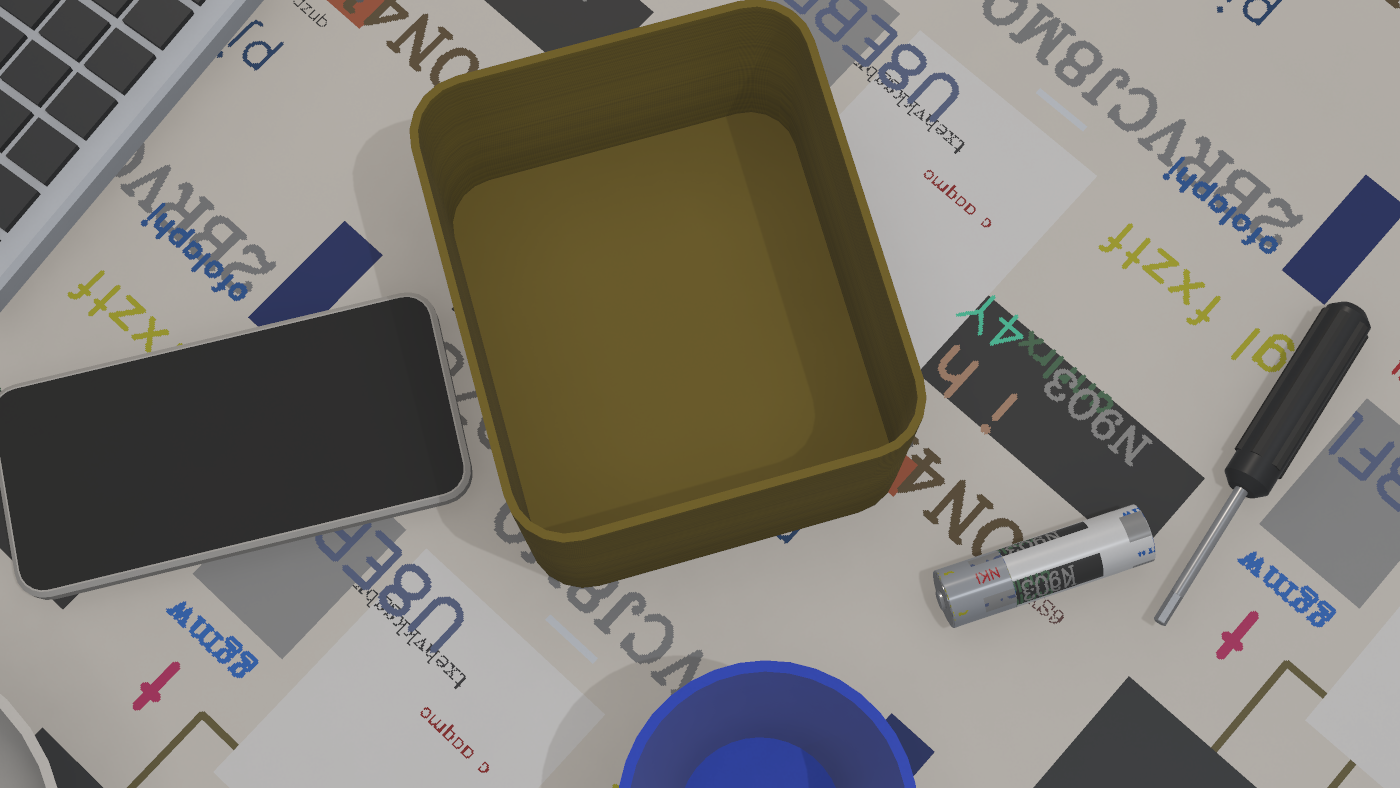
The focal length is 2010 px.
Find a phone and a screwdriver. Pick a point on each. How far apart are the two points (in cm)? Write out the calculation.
Phone: pixel (229, 446), depth: about 62.1 cm
Screwdriver: pixel (1282, 424), depth: about 61.3 cm
Difference across the image: about 32.3 cm
Depth difference = 62.1 - 61.3 = 0.8 cm
Straight-line distance = sqrt(difference across the image^2 + depth difference^2) = sqrt(32.3^2 + 0.8^2) = 32.3 cm
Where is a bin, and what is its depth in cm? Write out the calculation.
Position in the image: (668, 291)
Opposite edges: (606, 36), (742, 545)
Apparent size = sqrt((742 - 606)^2 + (545 - 36)^2) = 527 px
True size: about 15.6 cm
Distance = focal length * true size / apparent size = 2010 * 15.6 / 527 = 59.5 cm
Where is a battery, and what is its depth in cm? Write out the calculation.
Position in the image: (1044, 565)
Opposite edges: (938, 601), (1150, 530)
Apparent size = sqrt((1150 - 938)^2 + (601 - 530)^2) = 224 px
True size: about 6.7 cm
Distance = focal length * true size / apparent size = 2010 * 6.7 / 224 = 60.1 cm
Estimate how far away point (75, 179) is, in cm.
63.6
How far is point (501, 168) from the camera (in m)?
0.640
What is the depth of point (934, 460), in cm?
62.7
